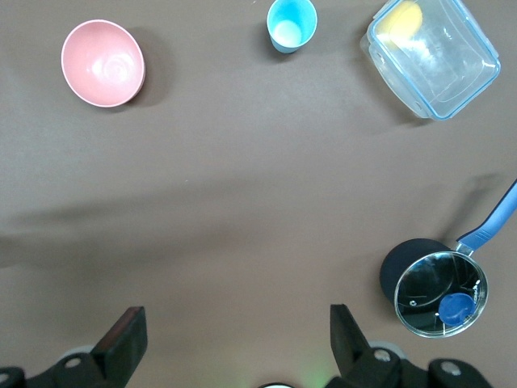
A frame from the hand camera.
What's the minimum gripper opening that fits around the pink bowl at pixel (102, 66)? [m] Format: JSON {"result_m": 0.131}
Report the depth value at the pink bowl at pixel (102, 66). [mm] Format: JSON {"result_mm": 544}
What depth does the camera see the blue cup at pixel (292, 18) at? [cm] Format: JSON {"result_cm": 54.0}
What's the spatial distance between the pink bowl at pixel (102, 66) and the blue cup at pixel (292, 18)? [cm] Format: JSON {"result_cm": 34.1}
